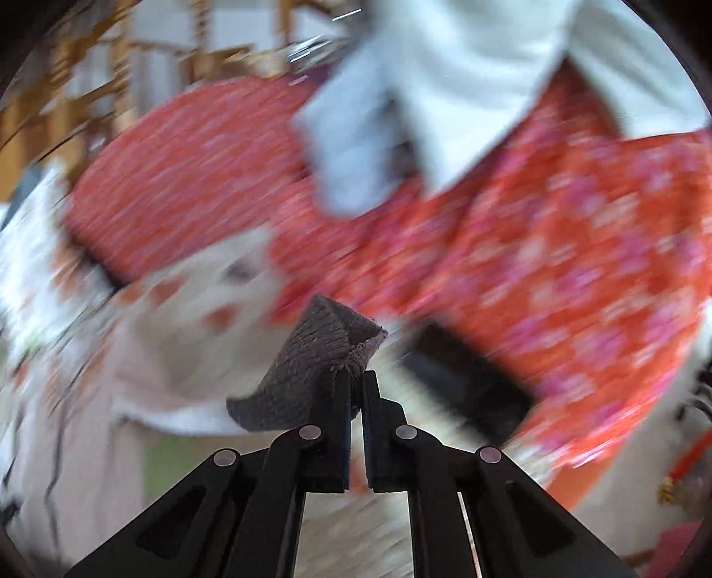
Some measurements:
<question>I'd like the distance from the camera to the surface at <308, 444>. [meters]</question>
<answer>approximately 0.071 m</answer>
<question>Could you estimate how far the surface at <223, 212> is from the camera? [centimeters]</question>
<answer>approximately 57.2 cm</answer>
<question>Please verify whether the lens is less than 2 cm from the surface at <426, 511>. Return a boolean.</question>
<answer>false</answer>
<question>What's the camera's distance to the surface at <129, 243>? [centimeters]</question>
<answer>approximately 48.2 cm</answer>
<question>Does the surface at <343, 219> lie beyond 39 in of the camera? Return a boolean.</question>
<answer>false</answer>
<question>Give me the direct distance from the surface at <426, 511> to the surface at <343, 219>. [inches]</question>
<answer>approximately 17.7 in</answer>
